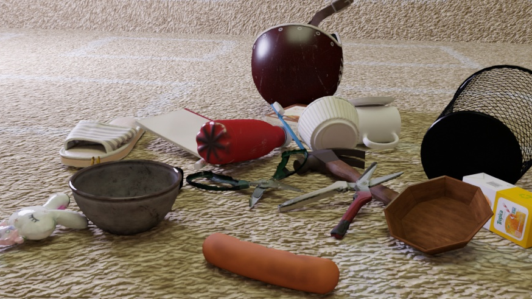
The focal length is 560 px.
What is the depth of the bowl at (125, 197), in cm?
74.6
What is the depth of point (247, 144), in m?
0.959
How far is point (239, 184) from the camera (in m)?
0.887
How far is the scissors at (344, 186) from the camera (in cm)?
80.2
